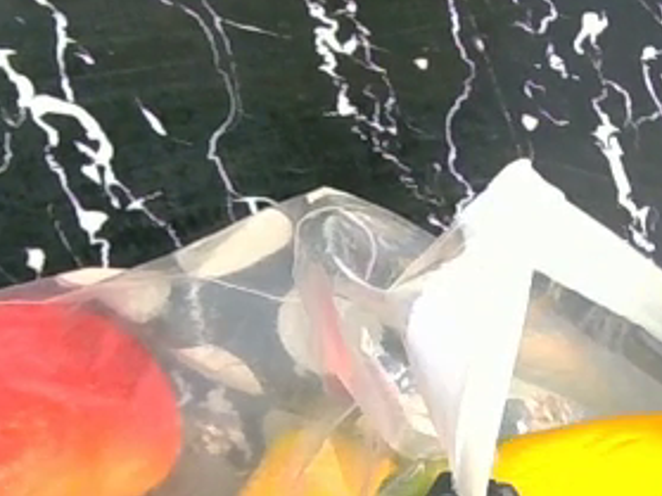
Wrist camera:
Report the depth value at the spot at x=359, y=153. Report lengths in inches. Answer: It's roughly 13.7 inches from the lens.
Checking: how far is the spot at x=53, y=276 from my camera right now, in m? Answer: Somewhere near 0.309 meters.
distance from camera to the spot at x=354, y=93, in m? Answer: 0.353 meters from the camera.
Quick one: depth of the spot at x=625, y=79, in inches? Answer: Estimated at 15.4 inches.
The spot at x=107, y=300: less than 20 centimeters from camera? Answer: No.
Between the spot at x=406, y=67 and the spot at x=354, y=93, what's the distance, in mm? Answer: About 24 millimeters.
